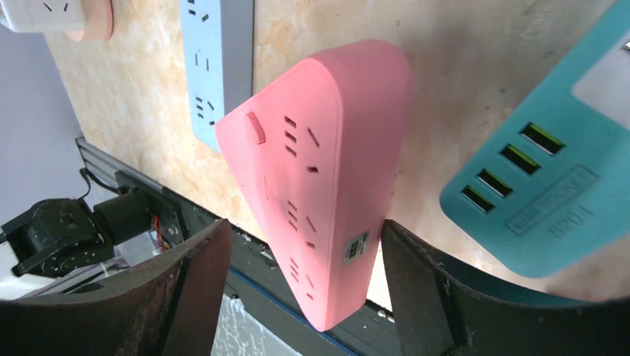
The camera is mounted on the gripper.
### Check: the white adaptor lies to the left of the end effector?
yes

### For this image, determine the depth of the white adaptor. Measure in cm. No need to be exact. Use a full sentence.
The range from the camera to the white adaptor is 27cm.

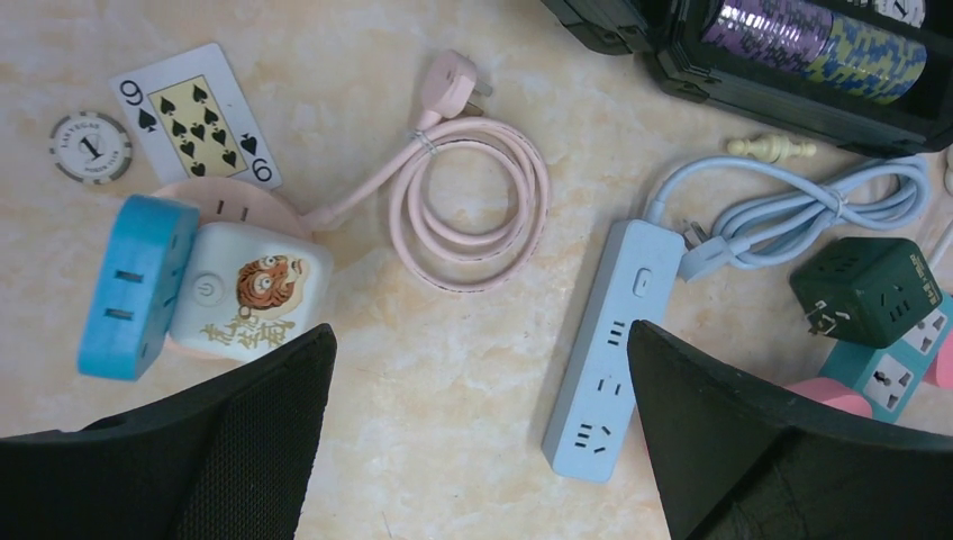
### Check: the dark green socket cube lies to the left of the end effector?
no

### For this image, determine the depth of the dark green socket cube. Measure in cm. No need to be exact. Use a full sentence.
The range from the camera to the dark green socket cube is 31cm.

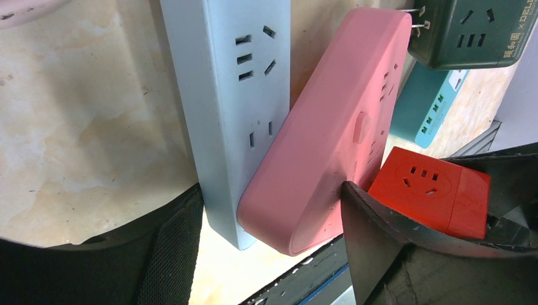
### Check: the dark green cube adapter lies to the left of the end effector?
no

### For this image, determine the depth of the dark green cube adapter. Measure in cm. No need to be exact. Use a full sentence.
The range from the camera to the dark green cube adapter is 18cm.

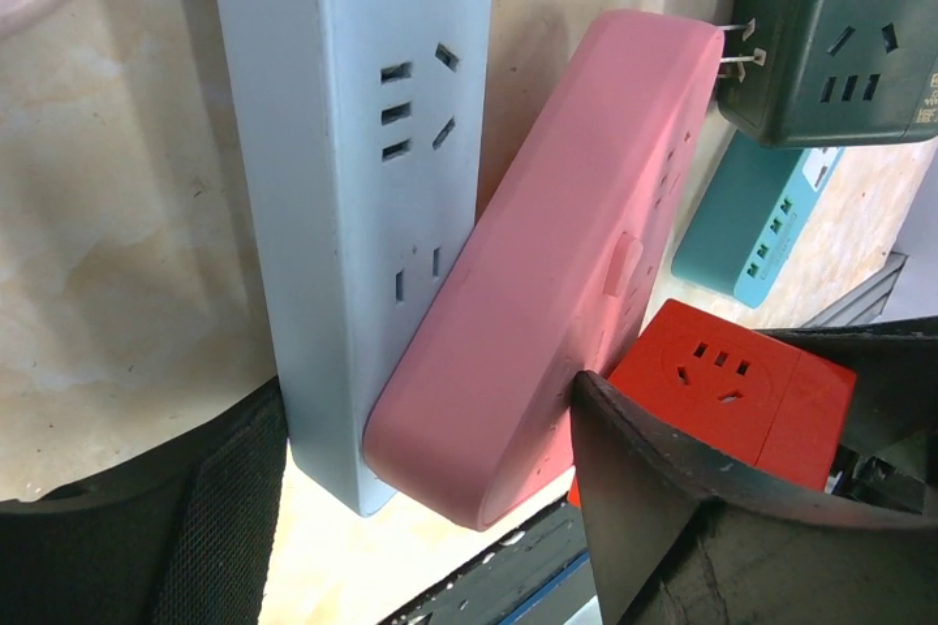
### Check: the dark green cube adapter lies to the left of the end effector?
no

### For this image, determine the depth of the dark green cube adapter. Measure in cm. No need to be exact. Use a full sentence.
The range from the camera to the dark green cube adapter is 18cm.

